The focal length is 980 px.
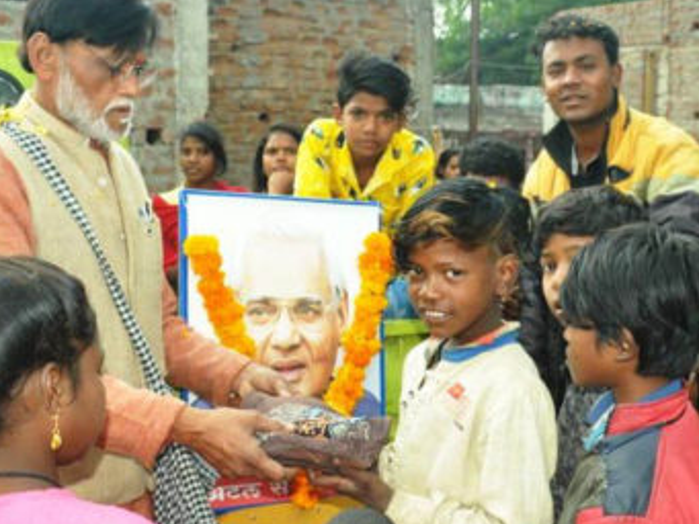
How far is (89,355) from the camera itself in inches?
73.4

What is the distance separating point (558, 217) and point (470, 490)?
38.4 inches

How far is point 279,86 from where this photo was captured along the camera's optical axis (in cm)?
1197

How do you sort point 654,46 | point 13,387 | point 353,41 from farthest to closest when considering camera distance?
point 654,46 → point 353,41 → point 13,387

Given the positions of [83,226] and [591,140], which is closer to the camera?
[83,226]

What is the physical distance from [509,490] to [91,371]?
1.02m

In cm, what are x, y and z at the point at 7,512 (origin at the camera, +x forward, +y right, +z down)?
(167, -57, 42)

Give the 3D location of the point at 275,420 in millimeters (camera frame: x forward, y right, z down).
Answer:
(2490, -186, 403)

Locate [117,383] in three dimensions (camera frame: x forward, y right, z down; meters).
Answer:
(2.42, -0.56, 0.30)

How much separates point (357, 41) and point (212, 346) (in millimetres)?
9812

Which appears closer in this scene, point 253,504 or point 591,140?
point 253,504

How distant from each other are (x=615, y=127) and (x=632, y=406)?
2.00 meters

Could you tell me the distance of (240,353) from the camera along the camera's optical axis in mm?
3362

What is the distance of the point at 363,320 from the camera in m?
3.44

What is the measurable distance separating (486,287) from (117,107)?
1.11m

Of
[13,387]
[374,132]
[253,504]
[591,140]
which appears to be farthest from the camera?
[374,132]

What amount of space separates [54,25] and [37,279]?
1.04 m

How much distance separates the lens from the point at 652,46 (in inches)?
899

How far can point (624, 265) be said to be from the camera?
7.04 feet

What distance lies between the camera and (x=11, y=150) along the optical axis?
253 cm

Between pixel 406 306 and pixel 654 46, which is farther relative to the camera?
pixel 654 46

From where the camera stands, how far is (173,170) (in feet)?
34.3

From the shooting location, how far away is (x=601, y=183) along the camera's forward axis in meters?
3.89
